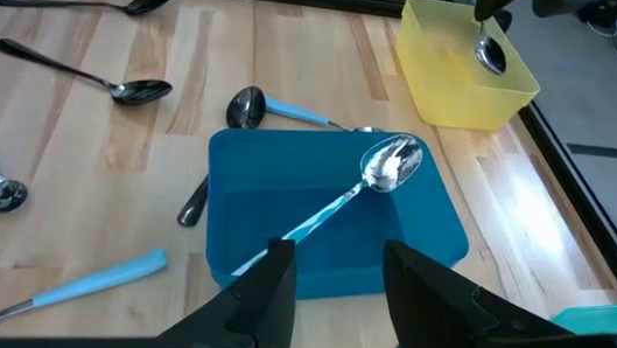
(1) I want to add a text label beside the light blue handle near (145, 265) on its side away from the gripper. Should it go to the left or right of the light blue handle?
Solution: left
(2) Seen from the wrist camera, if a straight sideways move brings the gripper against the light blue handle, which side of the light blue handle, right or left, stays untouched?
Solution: left
